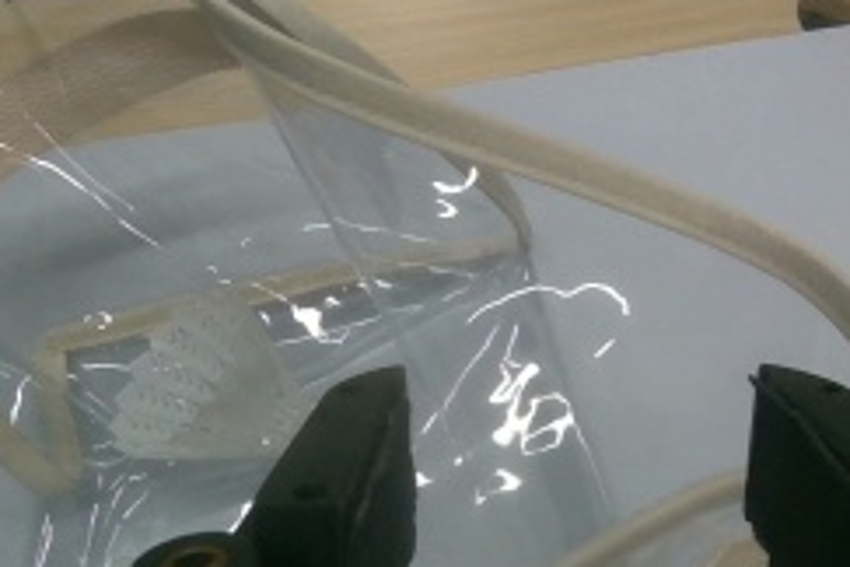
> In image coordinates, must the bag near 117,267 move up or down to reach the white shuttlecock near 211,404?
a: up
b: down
b
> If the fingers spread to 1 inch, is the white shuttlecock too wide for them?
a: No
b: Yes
b
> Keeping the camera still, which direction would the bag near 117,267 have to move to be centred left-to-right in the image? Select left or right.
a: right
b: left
a
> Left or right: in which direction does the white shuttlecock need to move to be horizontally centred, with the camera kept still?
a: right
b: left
a
